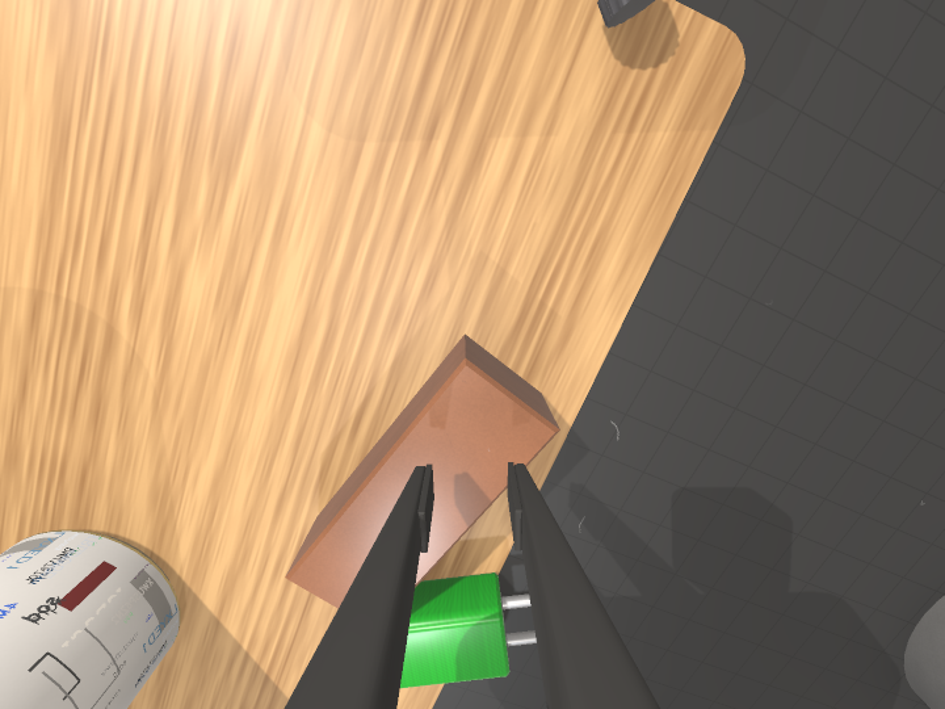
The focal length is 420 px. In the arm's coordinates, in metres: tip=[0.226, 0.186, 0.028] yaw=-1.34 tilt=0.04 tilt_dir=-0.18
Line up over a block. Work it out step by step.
Block: pixel (461, 452)
Spot straight below the gripper: (469, 452)
Error right in the picture ≈ -0.002 m
Error up in the picture ≈ -0.001 m
Picture right, in the arm's axes = (cos(yaw), sin(yaw)) = (cos(-1.34), sin(-1.34)) = (0.229, -0.973)
Picture up, in the arm's axes = (-sin(yaw), cos(yaw)) = (0.973, 0.229)
Move = error right × picture right + error up × picture up = -0.002 × (0.229, -0.973) + (-0.001) × (0.973, 0.229) = (-0.001, 0.002) m
New position = tip + move = (0.226, 0.186) + (-0.001, 0.002) = (0.225, 0.188) m
Length of the move = √((-0.001)² + 0.002²) = 0.002 m
Lined up to begin with (within 0.02 m)? 0.002 < 0.02, so yes
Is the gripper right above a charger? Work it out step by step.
Charger: pixel (460, 630)
Spot straight below the gripper: (469, 452)
Error right in the picture ≈ -0.005 m
Error up in the picture ≈ -0.080 m
Picture right, in the arm's axes = (cos(yaw), sin(yaw)) = (cos(-1.34), sin(-1.34)) = (0.229, -0.973)
Picture up, in the arm's axes = (-sin(yaw), cos(yaw)) = (0.973, 0.229)
Move = error right × picture right + error up × picture up = -0.005 × (0.229, -0.973) + (-0.080) × (0.973, 0.229) = (-0.079, -0.013) m
New position = tip + move = (0.226, 0.186) + (-0.079, -0.013) = (0.147, 0.173) m
Length of the move = √((-0.079)² + (-0.013)²) = 0.080 m
Lined up (within 0.02 m)? 0.080 ≥ 0.02, so no
